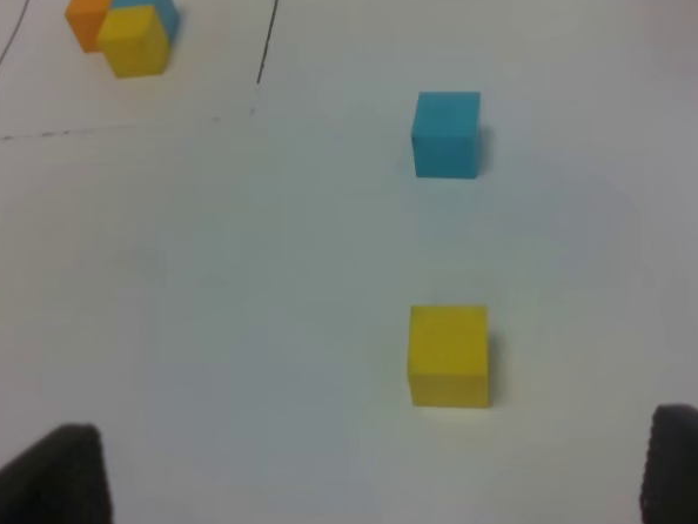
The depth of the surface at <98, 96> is 598 millimetres.
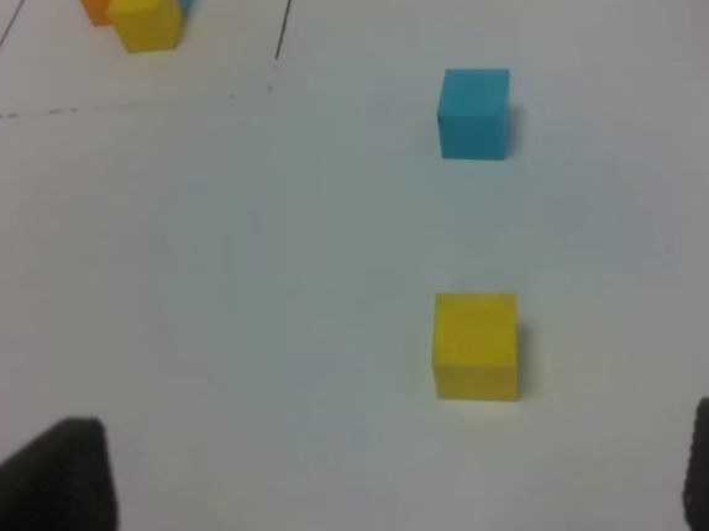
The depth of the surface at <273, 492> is 367 millimetres.
